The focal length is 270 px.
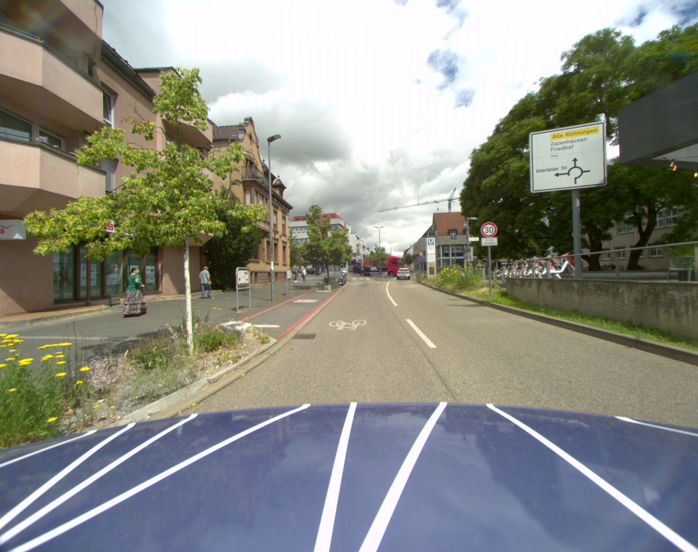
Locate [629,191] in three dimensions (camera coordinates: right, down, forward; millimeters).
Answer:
(18748, -5628, 17237)

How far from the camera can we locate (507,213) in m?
21.7

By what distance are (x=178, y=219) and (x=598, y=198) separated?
21.3 m

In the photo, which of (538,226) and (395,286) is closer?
(538,226)

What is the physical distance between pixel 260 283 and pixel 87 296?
13414mm

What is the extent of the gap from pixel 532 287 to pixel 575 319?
2310 millimetres

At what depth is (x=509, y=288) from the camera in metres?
10.4

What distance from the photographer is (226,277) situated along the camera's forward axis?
57.9 feet

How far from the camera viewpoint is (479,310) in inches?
375

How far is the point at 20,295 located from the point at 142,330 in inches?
163

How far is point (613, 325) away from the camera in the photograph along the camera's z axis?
5.78 metres

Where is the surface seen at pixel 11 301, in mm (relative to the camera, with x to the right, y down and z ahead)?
(-9672, 716, 7838)

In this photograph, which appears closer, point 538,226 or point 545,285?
point 545,285

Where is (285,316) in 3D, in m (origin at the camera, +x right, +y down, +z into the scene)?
(-2.28, 1.46, 9.63)

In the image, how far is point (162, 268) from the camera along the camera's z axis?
544 inches

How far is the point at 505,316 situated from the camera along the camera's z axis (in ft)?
26.6

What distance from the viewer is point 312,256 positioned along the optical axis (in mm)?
20065

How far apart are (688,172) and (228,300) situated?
55.3 ft

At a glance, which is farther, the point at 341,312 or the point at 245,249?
the point at 245,249

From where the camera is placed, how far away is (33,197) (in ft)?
23.1

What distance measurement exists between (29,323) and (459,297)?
14.9m

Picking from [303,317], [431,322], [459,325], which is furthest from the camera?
[303,317]

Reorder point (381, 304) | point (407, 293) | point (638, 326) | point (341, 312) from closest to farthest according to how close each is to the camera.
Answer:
1. point (638, 326)
2. point (341, 312)
3. point (381, 304)
4. point (407, 293)
